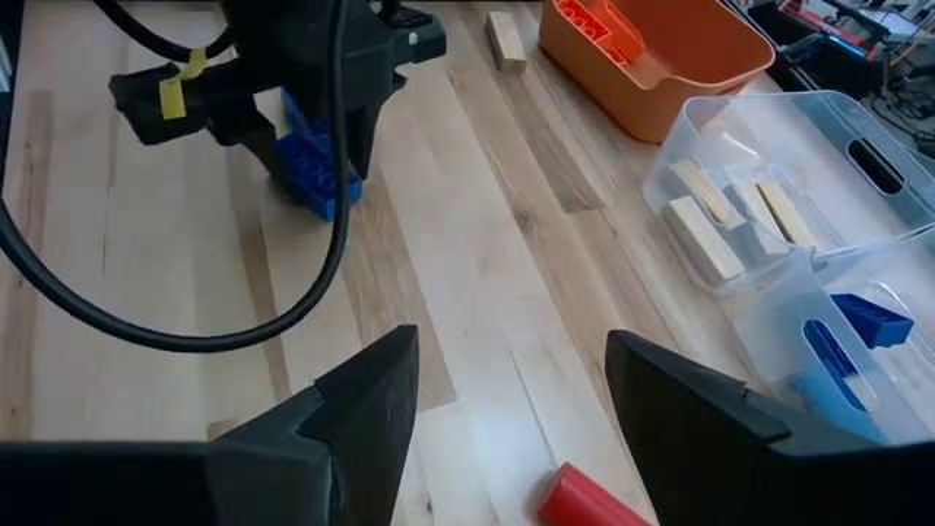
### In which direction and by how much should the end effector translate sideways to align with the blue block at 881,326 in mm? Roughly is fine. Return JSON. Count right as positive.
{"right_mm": 278}

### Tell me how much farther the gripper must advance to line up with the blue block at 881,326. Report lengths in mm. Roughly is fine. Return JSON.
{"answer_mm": 201}

